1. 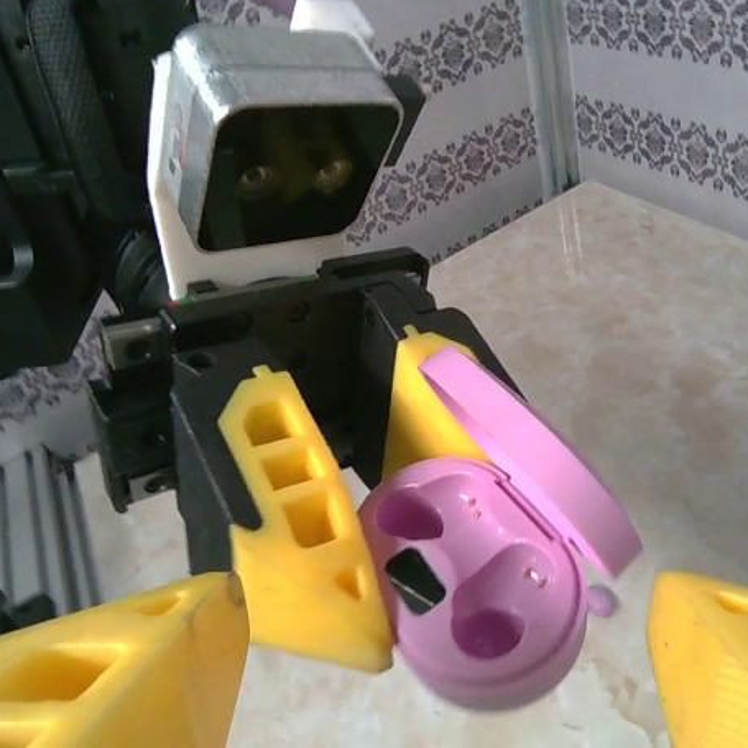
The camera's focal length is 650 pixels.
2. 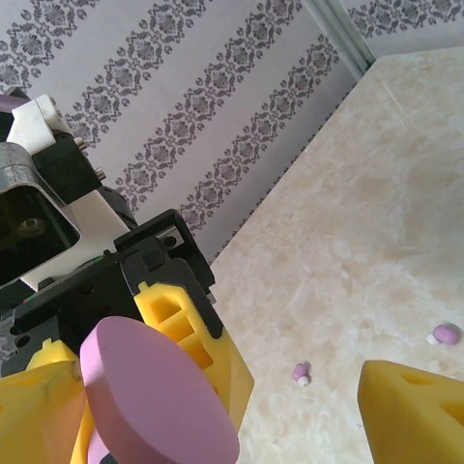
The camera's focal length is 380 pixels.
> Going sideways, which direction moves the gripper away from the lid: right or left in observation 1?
left
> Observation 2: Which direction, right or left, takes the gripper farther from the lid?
right
